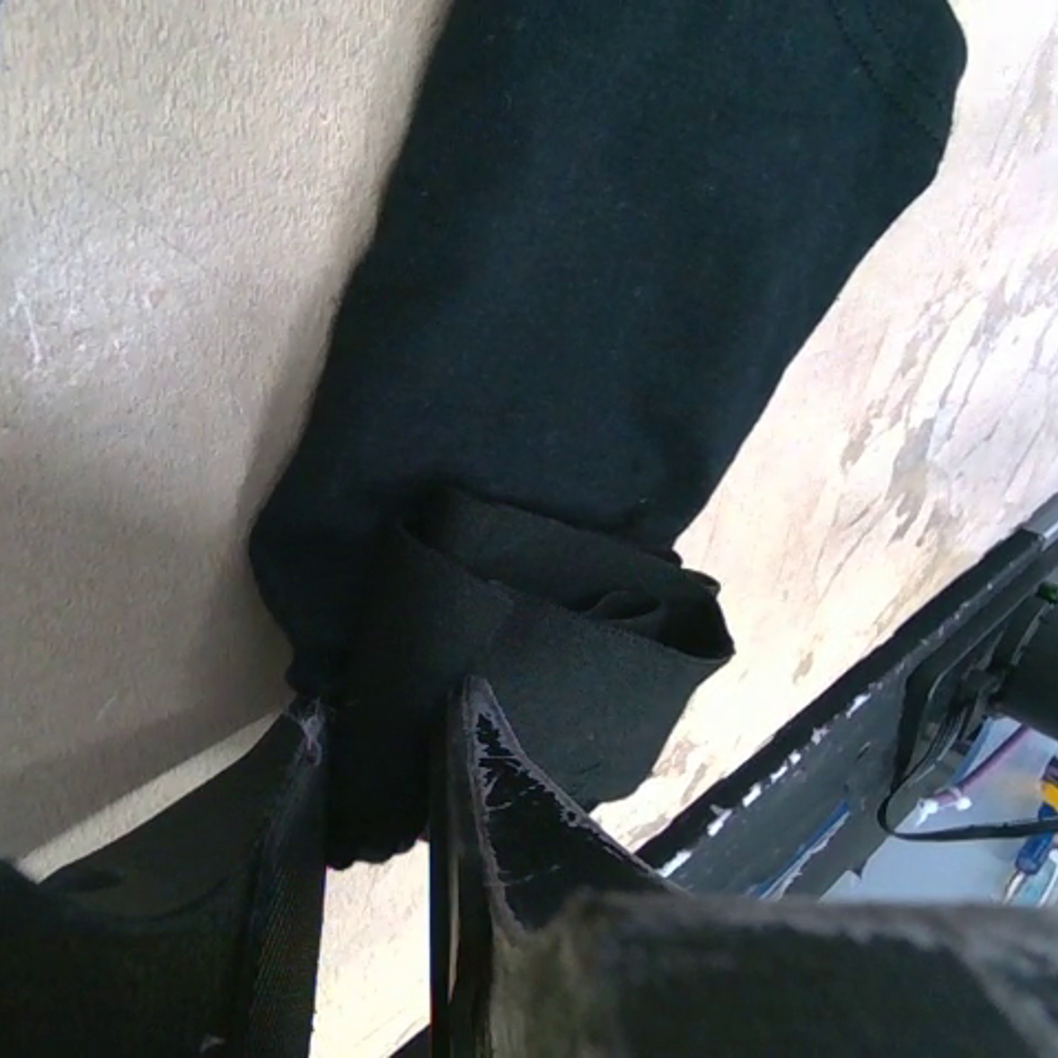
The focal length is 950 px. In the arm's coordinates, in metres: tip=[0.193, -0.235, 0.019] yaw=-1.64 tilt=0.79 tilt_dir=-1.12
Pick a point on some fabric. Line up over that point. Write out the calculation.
Fabric: pixel (671, 153)
Spot straight below the gripper: (344, 654)
Error right in the picture ≈ 0.056 m
Error up in the picture ≈ 0.077 m
Picture right, in the arm's axes = (cos(yaw), sin(yaw)) = (cos(-1.64), sin(-1.64)) = (-0.069, -0.998)
Picture up, in the arm's axes = (-sin(yaw), cos(yaw)) = (0.998, -0.069)
Move = error right × picture right + error up × picture up = 0.056 × (-0.069, -0.998) + 0.077 × (0.998, -0.069) = (0.073, -0.061) m
Target = tip + move = (0.193, -0.235) + (0.073, -0.061) = (0.266, -0.296) m
Length of the move = √(0.073² + (-0.061)²) = 0.095 m
Lined up before the move (within 0.02 m)? 0.095 ≥ 0.02, so no
